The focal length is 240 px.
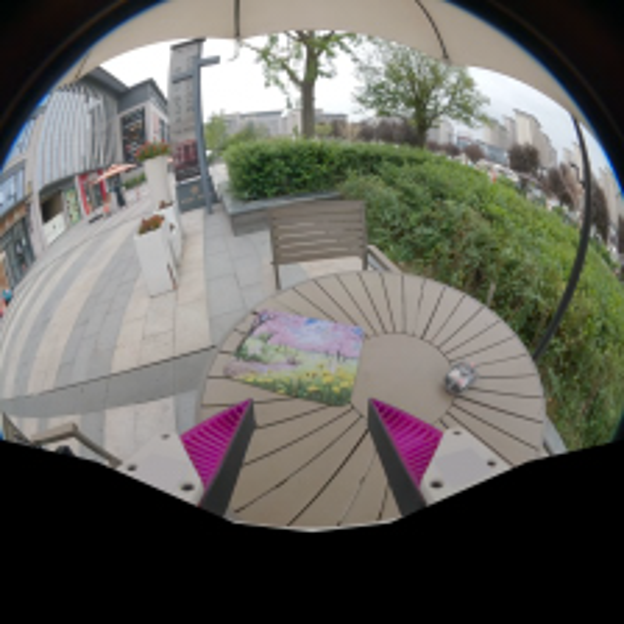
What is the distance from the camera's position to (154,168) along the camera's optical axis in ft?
10.93

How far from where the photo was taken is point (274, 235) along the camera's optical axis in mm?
1163

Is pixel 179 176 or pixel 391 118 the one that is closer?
pixel 179 176

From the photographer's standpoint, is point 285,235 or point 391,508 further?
point 285,235

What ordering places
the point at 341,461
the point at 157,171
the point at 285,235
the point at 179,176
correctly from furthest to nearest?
1. the point at 179,176
2. the point at 157,171
3. the point at 285,235
4. the point at 341,461

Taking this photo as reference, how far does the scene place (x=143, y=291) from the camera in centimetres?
212.9

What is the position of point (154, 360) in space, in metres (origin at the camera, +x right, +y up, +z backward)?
(-1.138, -0.358, -1.465)

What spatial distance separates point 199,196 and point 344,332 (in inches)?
199.88

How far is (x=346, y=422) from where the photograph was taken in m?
0.41

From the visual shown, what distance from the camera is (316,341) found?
56.3cm

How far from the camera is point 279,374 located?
19.41 inches

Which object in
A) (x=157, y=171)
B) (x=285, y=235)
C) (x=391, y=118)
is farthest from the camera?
(x=391, y=118)

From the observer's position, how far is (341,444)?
0.38 meters

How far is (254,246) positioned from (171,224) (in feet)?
3.85

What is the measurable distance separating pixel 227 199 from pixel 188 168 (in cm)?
166.3

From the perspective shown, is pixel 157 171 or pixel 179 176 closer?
pixel 157 171

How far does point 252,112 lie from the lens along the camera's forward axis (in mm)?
3970

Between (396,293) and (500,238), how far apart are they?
1.76 metres

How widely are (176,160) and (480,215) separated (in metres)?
5.21

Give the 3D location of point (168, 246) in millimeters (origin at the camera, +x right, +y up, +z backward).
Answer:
(-1473, 661, -2123)

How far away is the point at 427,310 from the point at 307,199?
3.10 meters

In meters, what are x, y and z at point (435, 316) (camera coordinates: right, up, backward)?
(0.345, -0.014, -0.620)

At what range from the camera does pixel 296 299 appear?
69.6cm
